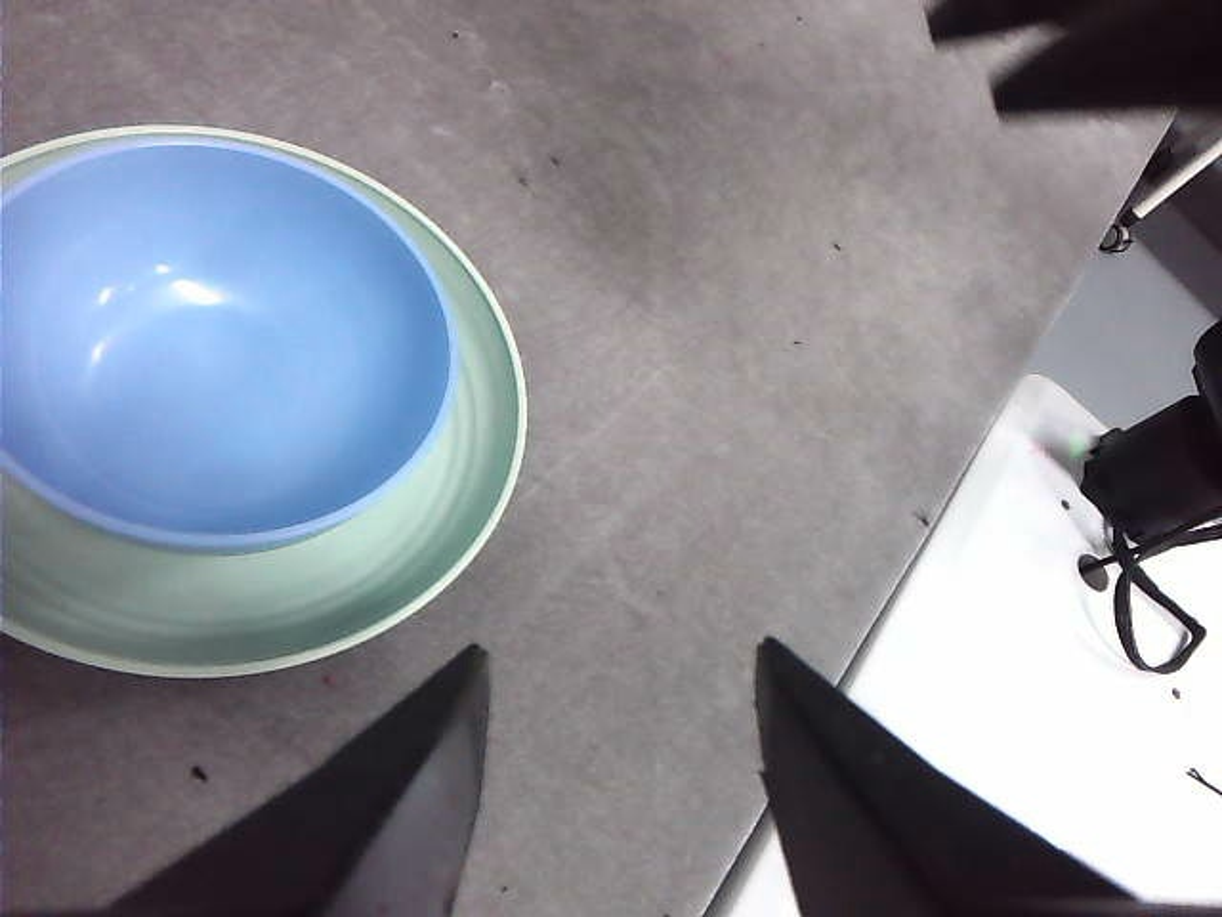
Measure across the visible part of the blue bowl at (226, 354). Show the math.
Physical size ≈ 12.5 cm
Edge pixels: (228, 142), (228, 551)
Size in pixels = 551 − 142 = 409 px
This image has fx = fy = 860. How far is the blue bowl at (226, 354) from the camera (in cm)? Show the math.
Depth = focal length × physical size / size in pixels = 860 × 12.5 / 409 = 26.3 cm
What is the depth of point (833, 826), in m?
0.088
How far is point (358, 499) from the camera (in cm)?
27.1
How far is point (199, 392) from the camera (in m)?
0.284
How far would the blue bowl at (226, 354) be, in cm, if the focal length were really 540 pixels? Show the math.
Depth = focal length × physical size / size in pixels = 540 × 12.5 / 409 = 16.5 cm
